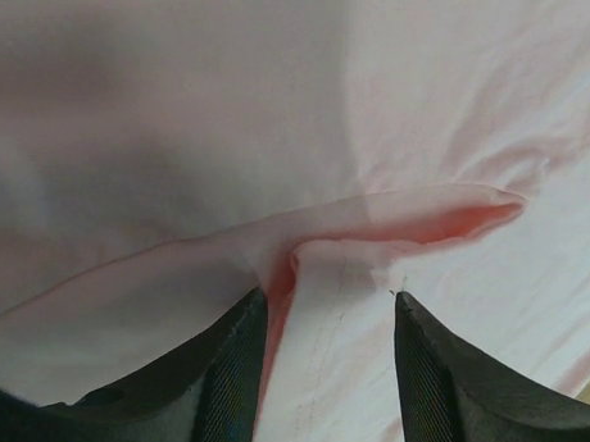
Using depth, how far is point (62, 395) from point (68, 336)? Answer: about 0.020 m
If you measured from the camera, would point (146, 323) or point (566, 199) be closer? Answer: point (146, 323)
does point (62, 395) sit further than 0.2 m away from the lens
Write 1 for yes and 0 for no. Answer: 0
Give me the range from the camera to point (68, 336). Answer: about 0.130 m
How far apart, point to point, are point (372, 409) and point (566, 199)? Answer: about 0.129 m
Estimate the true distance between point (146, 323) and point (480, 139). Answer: about 0.121 m
